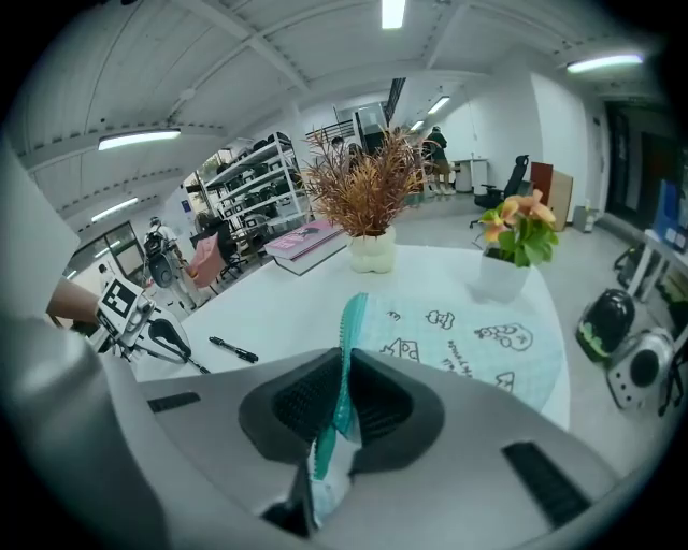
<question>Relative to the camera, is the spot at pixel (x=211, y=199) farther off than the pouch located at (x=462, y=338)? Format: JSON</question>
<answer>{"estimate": true}</answer>
